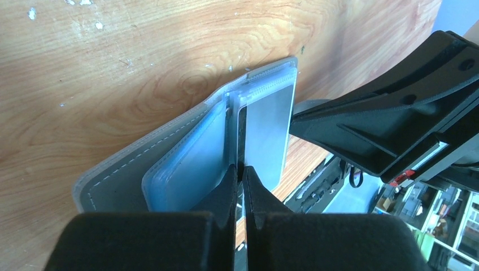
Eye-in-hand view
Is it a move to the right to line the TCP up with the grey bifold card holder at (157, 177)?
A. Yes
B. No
B. No
